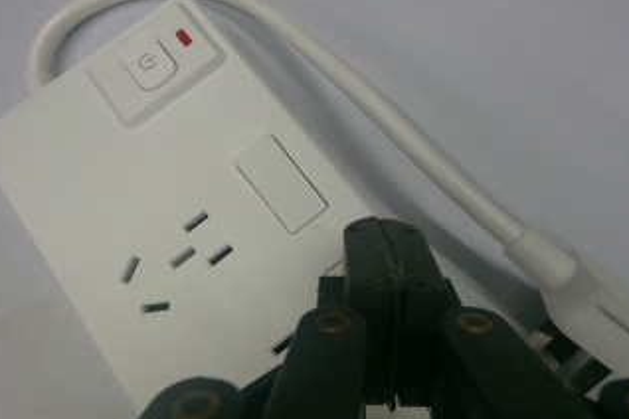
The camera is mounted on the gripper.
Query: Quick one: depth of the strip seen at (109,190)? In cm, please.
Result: The depth is 12.7 cm.
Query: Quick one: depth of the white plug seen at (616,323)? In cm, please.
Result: The depth is 9.9 cm.
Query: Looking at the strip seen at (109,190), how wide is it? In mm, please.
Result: Around 82 mm across.
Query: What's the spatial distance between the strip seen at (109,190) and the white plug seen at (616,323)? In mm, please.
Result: Roughly 139 mm in a straight line.
